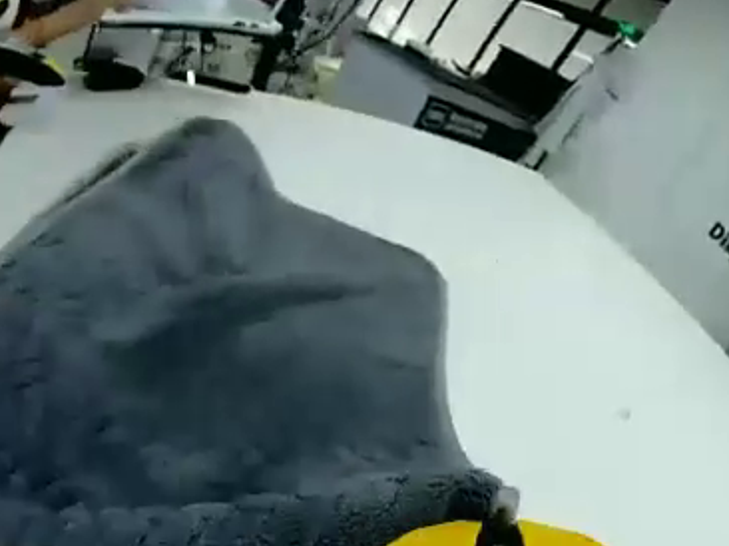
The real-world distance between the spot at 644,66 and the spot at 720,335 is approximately 183.0 centimeters.
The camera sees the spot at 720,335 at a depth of 179.5 centimeters.
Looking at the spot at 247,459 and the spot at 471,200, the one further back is the spot at 471,200.
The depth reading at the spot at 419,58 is 262.9 centimeters.
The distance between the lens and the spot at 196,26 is 47.4 centimeters.
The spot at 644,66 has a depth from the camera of 208.8 centimeters.
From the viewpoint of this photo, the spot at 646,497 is 25.5 centimeters away.
